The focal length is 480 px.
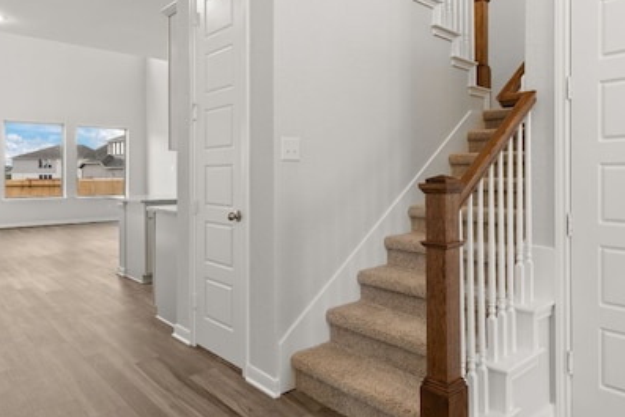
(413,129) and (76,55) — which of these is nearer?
(413,129)

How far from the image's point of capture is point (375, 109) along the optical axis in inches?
116

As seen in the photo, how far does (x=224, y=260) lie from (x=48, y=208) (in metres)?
8.41

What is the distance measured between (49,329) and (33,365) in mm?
672

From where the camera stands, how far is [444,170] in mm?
3478

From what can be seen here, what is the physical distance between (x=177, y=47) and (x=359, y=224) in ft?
5.98

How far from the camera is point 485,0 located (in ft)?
12.4

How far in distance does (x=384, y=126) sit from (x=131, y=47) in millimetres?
5924

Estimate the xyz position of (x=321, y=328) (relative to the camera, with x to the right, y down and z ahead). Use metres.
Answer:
(0.06, 0.67, 2.74)

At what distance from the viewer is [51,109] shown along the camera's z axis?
9.74 metres

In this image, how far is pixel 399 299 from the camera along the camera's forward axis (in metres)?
2.67

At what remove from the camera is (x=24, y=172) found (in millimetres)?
9779

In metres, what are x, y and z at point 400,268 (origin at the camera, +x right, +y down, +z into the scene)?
(0.55, 0.36, 2.94)

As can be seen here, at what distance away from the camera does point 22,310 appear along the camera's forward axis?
13.6 ft

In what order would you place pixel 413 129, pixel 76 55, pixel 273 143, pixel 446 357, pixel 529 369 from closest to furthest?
pixel 446 357
pixel 529 369
pixel 273 143
pixel 413 129
pixel 76 55

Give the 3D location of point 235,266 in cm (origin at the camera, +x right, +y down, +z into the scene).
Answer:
(-44, 33, 285)

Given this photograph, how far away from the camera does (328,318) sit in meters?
2.76

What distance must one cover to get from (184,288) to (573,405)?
7.94ft

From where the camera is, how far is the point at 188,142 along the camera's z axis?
3291mm

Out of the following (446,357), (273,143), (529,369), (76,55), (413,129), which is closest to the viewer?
(446,357)

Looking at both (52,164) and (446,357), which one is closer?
(446,357)

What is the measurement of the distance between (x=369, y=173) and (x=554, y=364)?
1436 mm
